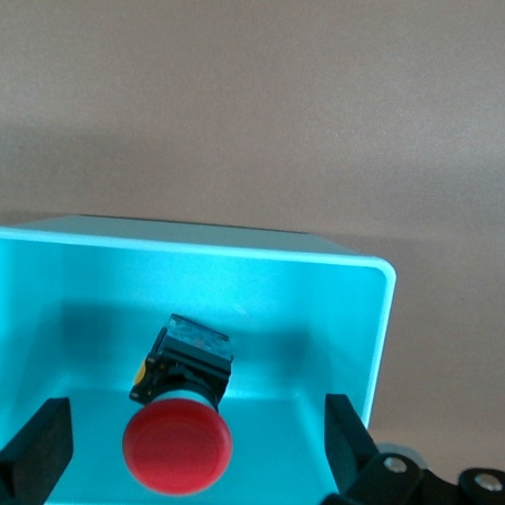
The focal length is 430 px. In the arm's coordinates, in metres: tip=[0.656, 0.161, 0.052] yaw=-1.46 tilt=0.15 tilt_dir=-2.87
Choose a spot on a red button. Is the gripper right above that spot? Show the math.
Red button: at (178, 444)
Spot straight below the gripper: (200, 406)
Gap right in the image: about -0.007 m
Gap up in the image: about -0.002 m
Image right, in the arm's axes = (cos(yaw), sin(yaw)) = (cos(-1.46), sin(-1.46)) = (0.111, -0.994)
Image up, in the arm's axes = (-sin(yaw), cos(yaw)) = (0.994, 0.111)
Move = gap right * image right + gap up * image up = -0.007 * (0.111, -0.994) + (-0.002) * (0.994, 0.111) = (-0.003, 0.007) m
Goal = tip + move = (0.656, 0.161) + (-0.003, 0.007) = (0.653, 0.168) m
Distance to move = sqrt((-0.003)^2 + 0.007^2) = 0.008 m
Lined up (within 0.02 m)? 0.008 < 0.02, so yes
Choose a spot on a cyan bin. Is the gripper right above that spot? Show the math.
Cyan bin: at (169, 239)
Spot straight below the gripper: (200, 406)
Gap right in the image: about -0.009 m
Gap up in the image: about 0.065 m
Image right, in the arm's axes = (cos(yaw), sin(yaw)) = (cos(-1.46), sin(-1.46)) = (0.111, -0.994)
Image up, in the arm's axes = (-sin(yaw), cos(yaw)) = (0.994, 0.111)
Move = gap right * image right + gap up * image up = -0.009 * (0.111, -0.994) + 0.065 * (0.994, 0.111) = (0.064, 0.016) m
Goal = tip + move = (0.656, 0.161) + (0.064, 0.016) = (0.720, 0.177) m
Distance to move = sqrt(0.064^2 + 0.016^2) = 0.066 m
Lined up (within 0.02 m)? 0.066 >= 0.02, so no
